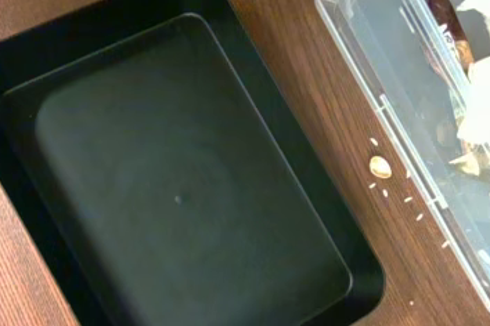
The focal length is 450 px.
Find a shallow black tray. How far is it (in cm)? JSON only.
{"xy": [190, 223], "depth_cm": 32.9}
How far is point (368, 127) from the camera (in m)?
0.367
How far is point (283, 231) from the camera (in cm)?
34.2
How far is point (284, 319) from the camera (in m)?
0.334
